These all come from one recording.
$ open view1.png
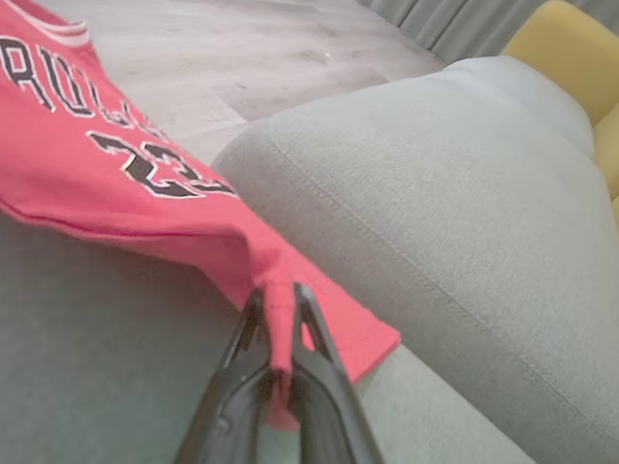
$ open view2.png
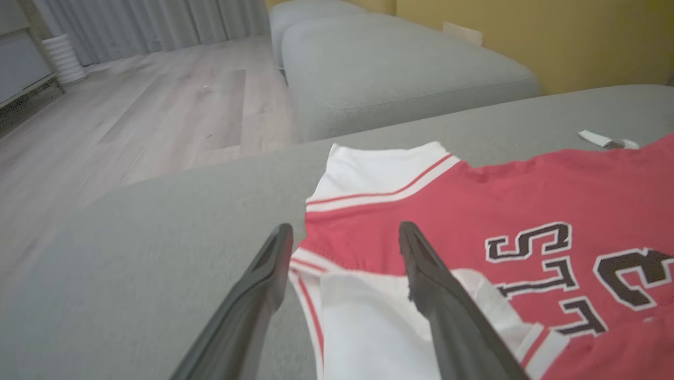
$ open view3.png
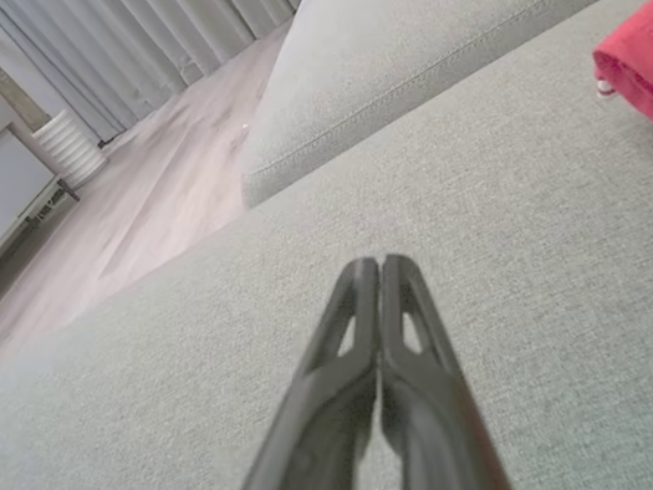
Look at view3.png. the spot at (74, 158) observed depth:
346.9 cm.
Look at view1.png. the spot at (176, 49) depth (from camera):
130.1 cm.
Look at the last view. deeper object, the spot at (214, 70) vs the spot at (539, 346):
The spot at (214, 70).
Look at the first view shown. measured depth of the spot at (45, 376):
14.2 cm.
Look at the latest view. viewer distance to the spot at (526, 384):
19.6 cm.
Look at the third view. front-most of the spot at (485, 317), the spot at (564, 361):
The spot at (564, 361).
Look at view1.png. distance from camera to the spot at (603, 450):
40.2 cm.
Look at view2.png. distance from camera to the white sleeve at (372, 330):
16.5 cm.
